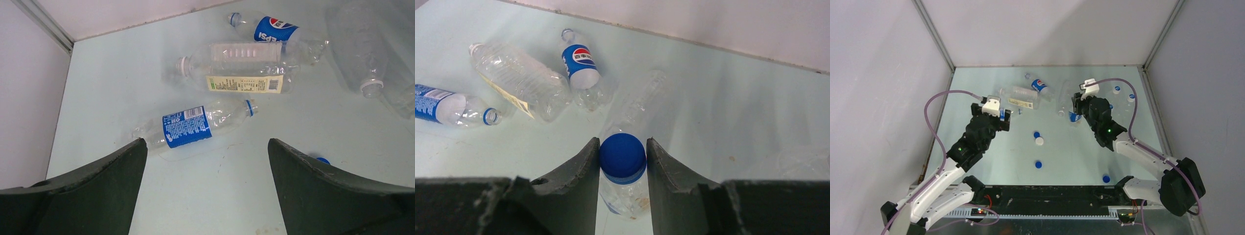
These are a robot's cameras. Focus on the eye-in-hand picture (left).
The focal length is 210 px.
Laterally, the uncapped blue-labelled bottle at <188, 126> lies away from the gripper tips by 31 mm to the left.
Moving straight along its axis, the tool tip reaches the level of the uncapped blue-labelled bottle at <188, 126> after 132 mm.
